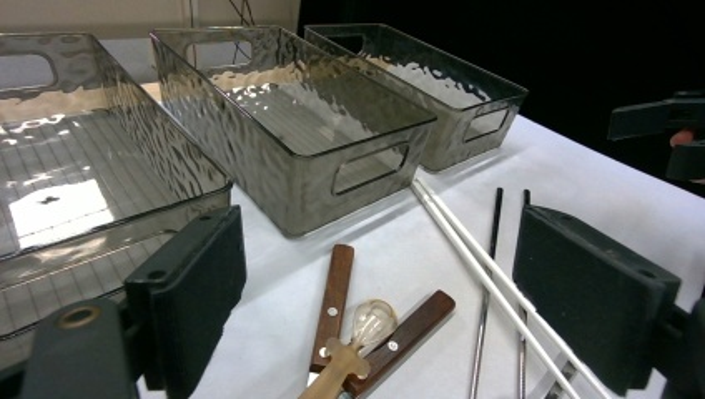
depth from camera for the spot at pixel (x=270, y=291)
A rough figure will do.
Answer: 9 inches
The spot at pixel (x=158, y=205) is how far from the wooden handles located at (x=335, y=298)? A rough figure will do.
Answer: 6 inches
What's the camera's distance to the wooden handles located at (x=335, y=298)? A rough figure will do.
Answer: 9 inches
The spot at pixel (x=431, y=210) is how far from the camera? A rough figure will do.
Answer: 13 inches
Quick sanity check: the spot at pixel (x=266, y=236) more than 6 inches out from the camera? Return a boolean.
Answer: true
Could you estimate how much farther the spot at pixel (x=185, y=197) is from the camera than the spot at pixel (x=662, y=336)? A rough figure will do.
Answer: 8 inches
